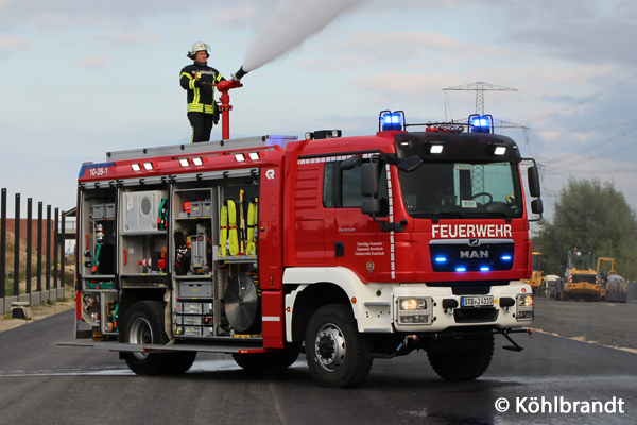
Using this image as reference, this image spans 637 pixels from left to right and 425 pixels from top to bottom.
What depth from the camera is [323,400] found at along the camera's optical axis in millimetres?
10680

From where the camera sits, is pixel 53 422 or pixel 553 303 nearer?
pixel 53 422

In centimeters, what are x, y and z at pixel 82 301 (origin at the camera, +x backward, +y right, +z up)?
(-1574, -415, -156)

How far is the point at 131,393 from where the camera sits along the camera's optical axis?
465 inches

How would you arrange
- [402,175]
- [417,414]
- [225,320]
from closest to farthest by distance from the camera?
[417,414]
[402,175]
[225,320]

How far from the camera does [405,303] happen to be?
10961mm

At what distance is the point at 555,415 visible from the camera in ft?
30.6

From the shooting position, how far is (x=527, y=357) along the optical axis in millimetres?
16719

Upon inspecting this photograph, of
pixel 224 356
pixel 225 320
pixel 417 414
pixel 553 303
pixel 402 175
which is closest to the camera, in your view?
pixel 417 414

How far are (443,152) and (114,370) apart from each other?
7.67 meters

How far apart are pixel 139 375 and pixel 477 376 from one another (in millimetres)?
5612

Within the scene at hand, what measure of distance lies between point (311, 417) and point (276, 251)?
353 cm

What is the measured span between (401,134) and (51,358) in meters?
10.2

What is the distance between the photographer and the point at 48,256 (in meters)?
54.3

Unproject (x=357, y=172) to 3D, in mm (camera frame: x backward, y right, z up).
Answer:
(-11742, 508, 522)

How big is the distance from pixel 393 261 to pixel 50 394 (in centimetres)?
482

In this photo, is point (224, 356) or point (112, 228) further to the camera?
point (224, 356)

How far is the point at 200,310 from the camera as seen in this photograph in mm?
13781

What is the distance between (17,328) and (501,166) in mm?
21247

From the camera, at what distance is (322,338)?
11828 mm

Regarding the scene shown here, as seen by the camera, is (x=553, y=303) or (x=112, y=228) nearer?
(x=112, y=228)

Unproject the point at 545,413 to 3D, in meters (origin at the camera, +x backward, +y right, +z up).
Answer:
(-9.45, 2.39, -2.12)

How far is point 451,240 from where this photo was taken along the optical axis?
446 inches
